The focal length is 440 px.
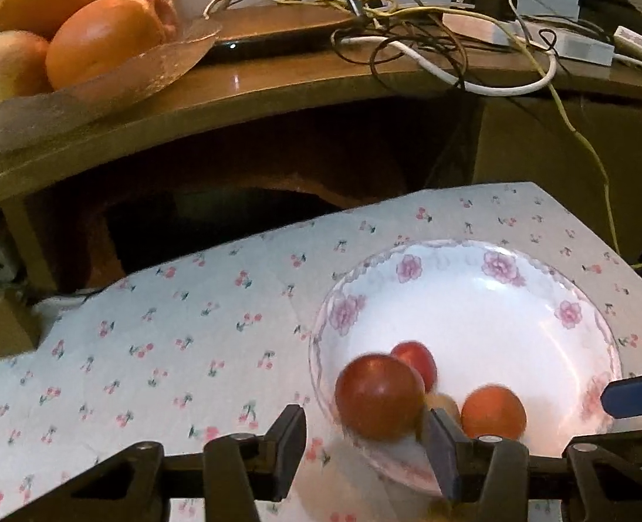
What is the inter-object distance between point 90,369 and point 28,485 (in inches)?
3.80

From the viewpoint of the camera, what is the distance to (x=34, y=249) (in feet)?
1.00

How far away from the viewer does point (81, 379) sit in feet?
0.88

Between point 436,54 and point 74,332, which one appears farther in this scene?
point 436,54

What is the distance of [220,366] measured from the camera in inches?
10.77

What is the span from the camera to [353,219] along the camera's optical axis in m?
0.37

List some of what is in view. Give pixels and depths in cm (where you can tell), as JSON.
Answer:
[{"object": "dark red fruit", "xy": [378, 396], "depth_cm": 18.9}, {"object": "wooden shelf", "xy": [267, 83], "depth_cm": 30.5}, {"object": "glass dish", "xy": [67, 101]}]

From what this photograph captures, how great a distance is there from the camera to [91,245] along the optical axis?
355 millimetres

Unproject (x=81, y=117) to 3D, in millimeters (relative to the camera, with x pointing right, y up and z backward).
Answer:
(-161, 100, -252)

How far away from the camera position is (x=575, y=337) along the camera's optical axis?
242 millimetres

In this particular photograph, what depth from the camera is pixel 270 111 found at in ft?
0.98

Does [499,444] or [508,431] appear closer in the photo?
[499,444]

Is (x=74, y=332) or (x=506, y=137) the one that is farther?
(x=506, y=137)

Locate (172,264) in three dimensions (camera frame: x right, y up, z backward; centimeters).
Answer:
(-12.4, -0.1, -35.3)

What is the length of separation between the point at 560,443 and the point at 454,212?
225 mm

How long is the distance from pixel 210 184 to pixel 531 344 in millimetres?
290

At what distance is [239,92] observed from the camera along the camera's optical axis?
289mm

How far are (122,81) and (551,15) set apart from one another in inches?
22.29
